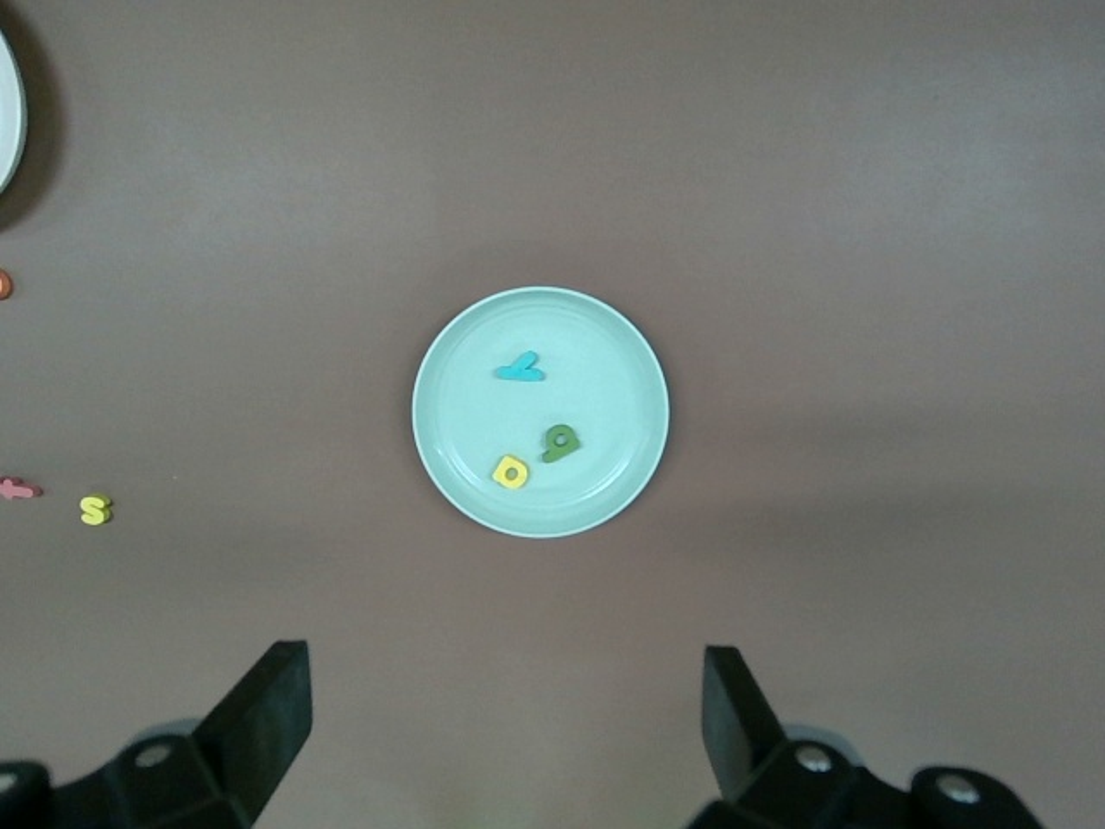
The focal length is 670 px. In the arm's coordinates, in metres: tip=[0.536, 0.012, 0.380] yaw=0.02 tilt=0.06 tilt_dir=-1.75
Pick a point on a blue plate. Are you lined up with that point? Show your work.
Blue plate: pixel (539, 413)
Where the gripper would land: (544, 408)
Gap right in the image ≈ -0.004 m
Gap up in the image ≈ -0.005 m
Image right, in the arm's axes = (cos(yaw), sin(yaw)) = (cos(0.02), sin(0.02)) = (1.000, 0.020)
Image up, in the arm's axes = (-sin(yaw), cos(yaw)) = (-0.020, 1.000)
Move = gap right × image right + gap up × image up = -0.004 × (1.000, 0.020) + (-0.005) × (-0.020, 1.000) = (-0.004, -0.005) m
New position = tip + move = (0.536, 0.012) + (-0.004, -0.005) = (0.532, 0.007) m
Length of the move = √((-0.004)² + (-0.005)²) = 0.006 m
Lined up (within 0.02 m)? 0.006 < 0.02, so yes
